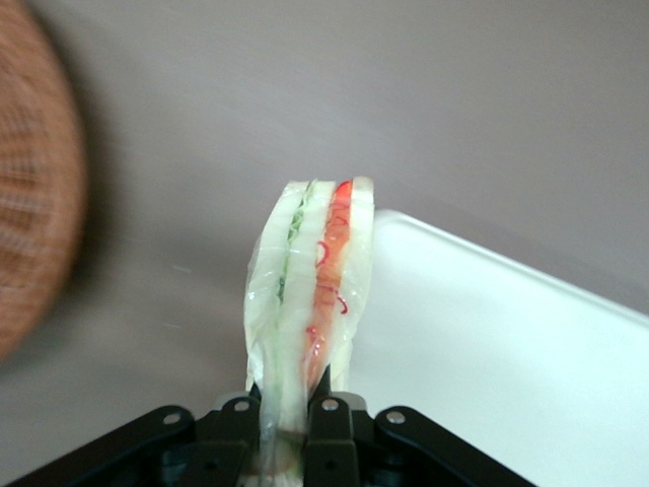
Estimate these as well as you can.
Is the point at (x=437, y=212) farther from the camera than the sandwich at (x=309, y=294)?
yes
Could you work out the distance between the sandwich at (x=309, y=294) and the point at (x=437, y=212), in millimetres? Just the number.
172
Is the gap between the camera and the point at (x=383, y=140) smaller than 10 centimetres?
no
